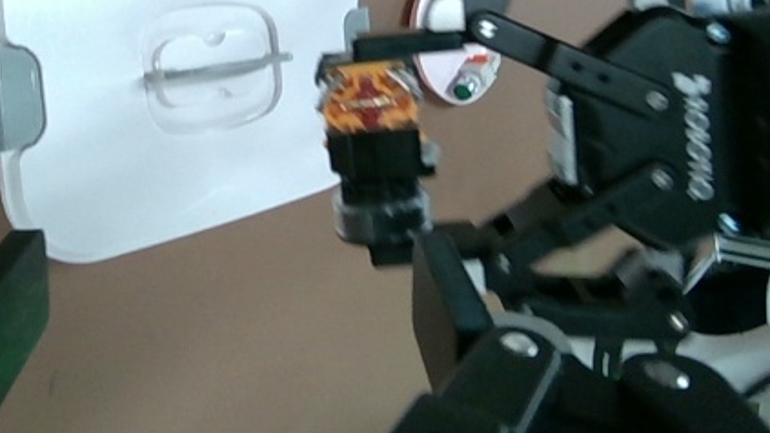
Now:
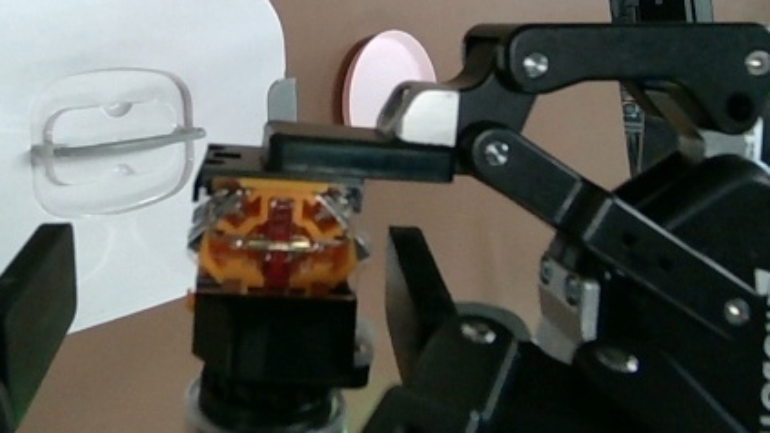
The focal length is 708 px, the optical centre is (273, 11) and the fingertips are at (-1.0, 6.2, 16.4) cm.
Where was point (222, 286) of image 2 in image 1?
[341, 131]
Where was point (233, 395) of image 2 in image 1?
[359, 190]
